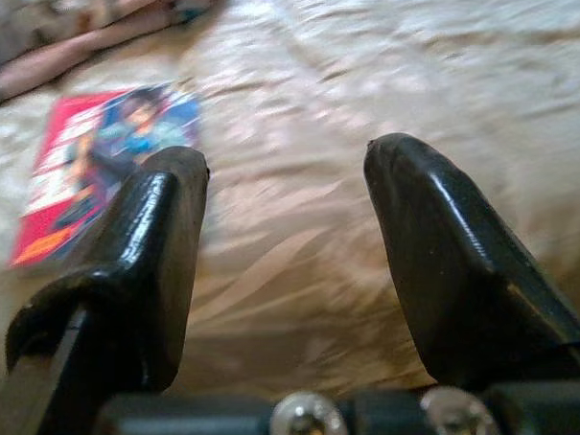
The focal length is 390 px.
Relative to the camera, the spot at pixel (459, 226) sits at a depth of 61 mm.
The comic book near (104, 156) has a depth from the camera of 344 mm.
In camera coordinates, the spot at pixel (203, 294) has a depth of 296 mm.
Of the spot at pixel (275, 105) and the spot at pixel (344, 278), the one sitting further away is the spot at pixel (275, 105).
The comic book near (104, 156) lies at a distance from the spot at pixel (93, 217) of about 69 mm.
